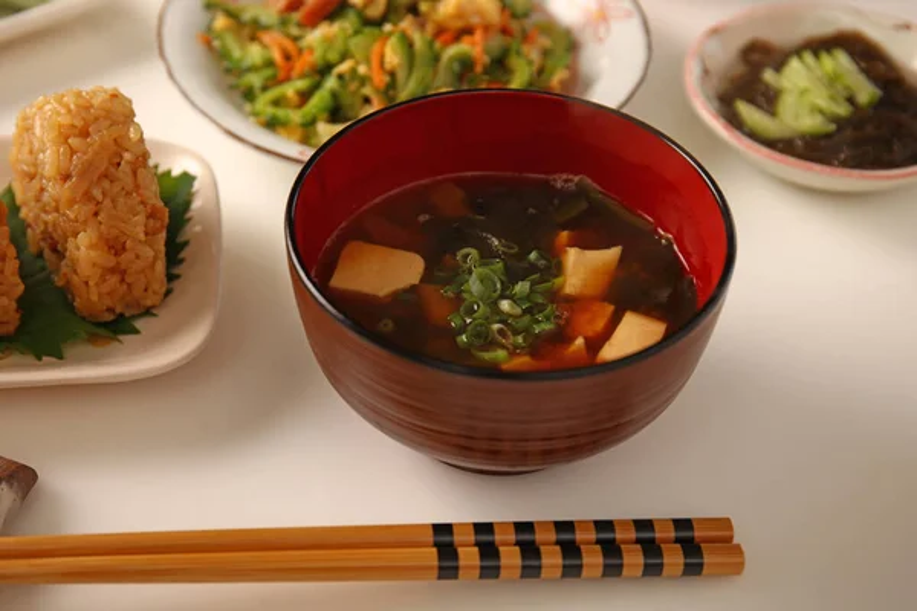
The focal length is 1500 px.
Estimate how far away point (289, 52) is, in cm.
57.0
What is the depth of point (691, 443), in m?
0.414
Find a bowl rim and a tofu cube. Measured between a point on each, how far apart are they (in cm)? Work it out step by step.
Bowl rim: pixel (499, 373), depth ≈ 34.3 cm
Tofu cube: pixel (376, 271), depth ≈ 40.8 cm
Gap across the image ≈ 4.0 cm
Depth gap = 40.8 - 34.3 = 6.5 cm
Distance = √(gap across the image² + depth gap²) = √(4.0² + 6.5²) = 7.6 cm
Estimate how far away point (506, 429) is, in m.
0.356
